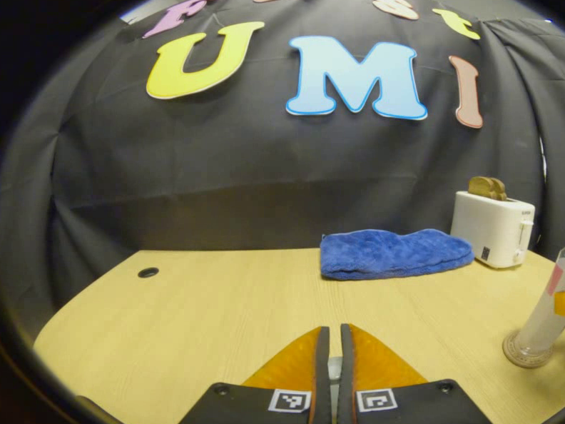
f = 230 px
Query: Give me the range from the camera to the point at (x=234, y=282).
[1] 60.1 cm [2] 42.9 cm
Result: 2
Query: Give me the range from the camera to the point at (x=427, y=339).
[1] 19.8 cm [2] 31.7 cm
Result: 1
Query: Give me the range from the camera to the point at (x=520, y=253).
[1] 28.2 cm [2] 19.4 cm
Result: 1
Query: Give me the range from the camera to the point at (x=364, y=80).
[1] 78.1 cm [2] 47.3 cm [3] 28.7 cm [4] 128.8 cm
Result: 2
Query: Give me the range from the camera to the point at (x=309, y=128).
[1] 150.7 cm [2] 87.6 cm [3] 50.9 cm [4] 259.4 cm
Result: 3
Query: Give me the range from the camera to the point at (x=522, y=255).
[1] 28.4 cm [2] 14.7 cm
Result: 1
